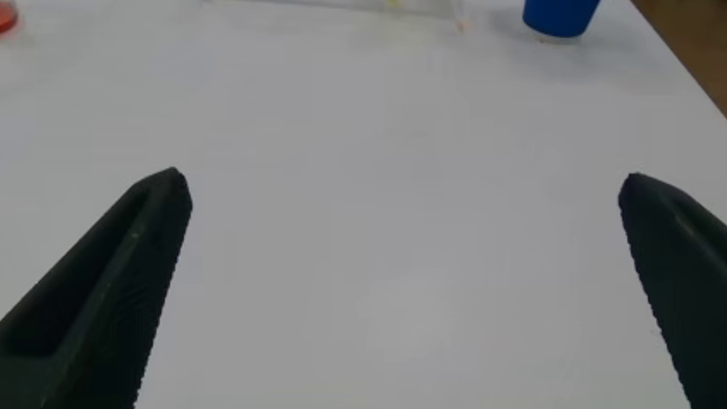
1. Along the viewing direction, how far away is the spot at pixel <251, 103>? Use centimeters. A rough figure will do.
39 cm
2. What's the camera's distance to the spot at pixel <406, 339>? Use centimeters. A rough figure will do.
26 cm
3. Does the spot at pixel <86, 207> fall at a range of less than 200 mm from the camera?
No
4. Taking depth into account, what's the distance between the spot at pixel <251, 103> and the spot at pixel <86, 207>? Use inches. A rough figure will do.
5 in
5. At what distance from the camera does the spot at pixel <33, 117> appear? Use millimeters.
359 mm
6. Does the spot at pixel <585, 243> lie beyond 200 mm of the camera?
Yes
